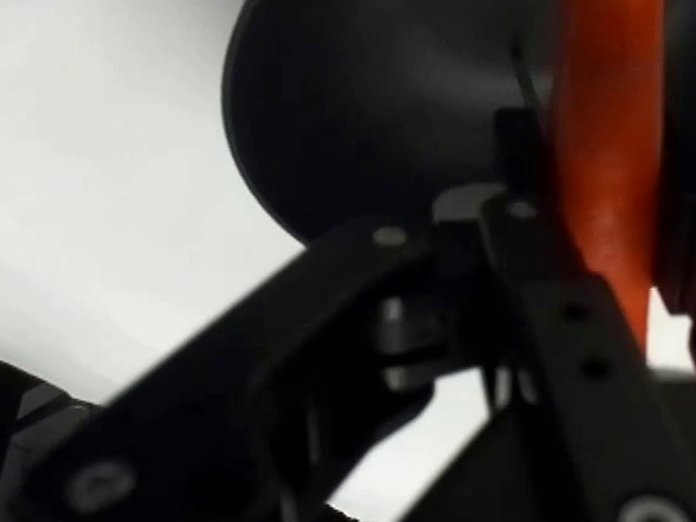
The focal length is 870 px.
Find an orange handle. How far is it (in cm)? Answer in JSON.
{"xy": [607, 81], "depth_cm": 14.2}
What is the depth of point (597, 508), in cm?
7.0
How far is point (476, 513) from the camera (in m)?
0.079
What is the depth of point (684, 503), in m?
0.070
